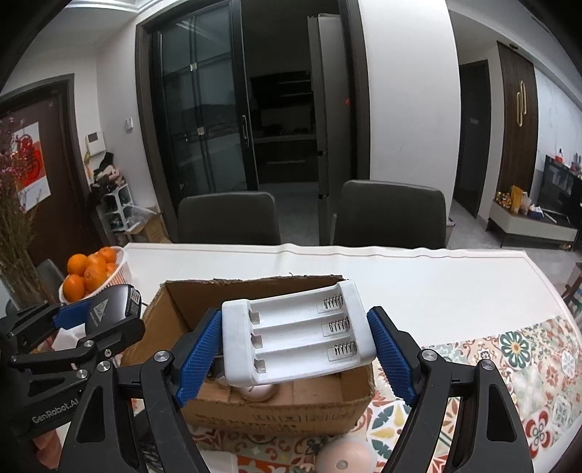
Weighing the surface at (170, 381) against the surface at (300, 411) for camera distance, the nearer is the surface at (170, 381).
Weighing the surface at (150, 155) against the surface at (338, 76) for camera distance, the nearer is the surface at (338, 76).
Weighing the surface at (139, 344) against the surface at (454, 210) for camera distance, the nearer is the surface at (139, 344).
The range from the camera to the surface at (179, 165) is 145 cm.
